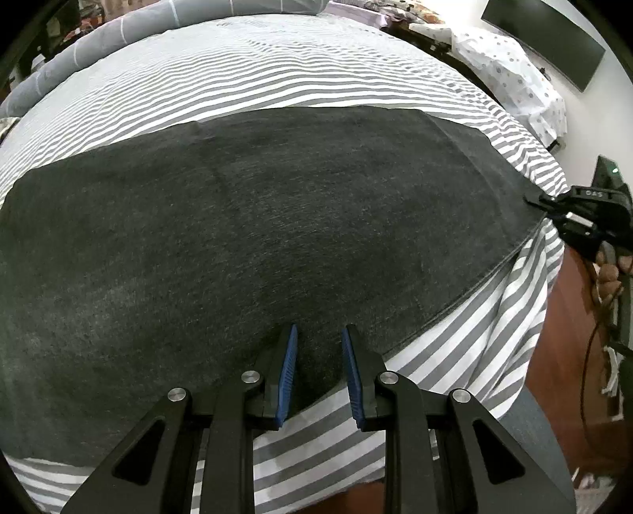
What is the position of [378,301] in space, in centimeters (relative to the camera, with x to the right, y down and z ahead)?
(3.4, 1.8, 13.0)

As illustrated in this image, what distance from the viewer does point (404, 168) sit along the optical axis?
0.17 m

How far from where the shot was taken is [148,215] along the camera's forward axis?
11.9 cm

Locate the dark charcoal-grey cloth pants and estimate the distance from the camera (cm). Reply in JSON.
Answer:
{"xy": [253, 222], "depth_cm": 13.0}

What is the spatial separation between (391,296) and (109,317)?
6.21 inches

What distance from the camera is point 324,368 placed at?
0.12 metres

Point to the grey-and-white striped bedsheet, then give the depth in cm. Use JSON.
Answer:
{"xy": [245, 71], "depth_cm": 20.8}

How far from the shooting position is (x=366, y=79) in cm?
24.2

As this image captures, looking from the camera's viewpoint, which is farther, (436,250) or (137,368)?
(436,250)

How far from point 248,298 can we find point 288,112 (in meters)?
0.16

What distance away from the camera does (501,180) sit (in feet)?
0.67

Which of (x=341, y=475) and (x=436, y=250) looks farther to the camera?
(x=436, y=250)

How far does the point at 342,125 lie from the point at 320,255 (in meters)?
0.12

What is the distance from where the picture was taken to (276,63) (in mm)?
227

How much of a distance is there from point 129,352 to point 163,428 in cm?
6.2

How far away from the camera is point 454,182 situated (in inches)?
7.02

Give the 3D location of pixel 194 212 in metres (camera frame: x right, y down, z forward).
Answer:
(-0.070, -0.031, 0.125)

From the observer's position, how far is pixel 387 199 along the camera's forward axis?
15.4 cm
